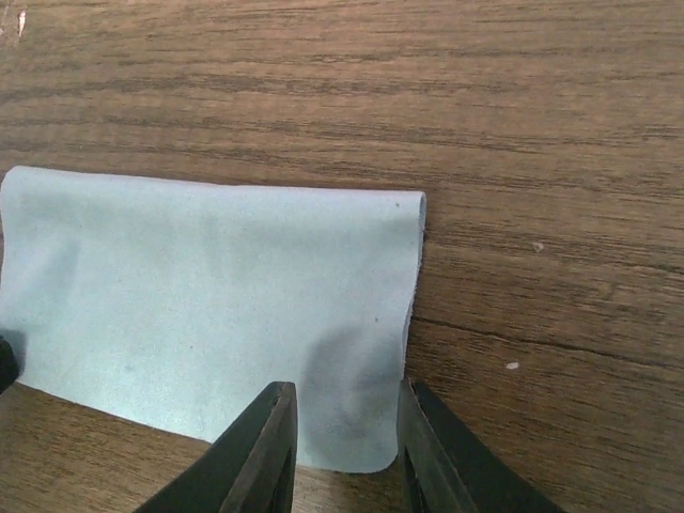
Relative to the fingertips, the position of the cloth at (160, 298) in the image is higher.
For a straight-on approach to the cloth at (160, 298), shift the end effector 5.4 centimetres to the left and 0.9 centimetres up.
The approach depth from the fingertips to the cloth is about 3.2 centimetres.
